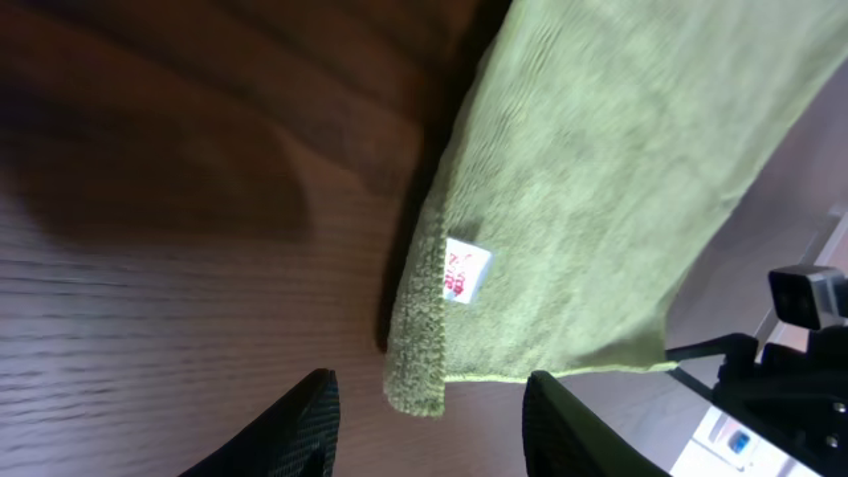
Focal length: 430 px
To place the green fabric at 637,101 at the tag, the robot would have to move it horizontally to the left in the image.
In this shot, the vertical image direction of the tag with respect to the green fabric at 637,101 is down.
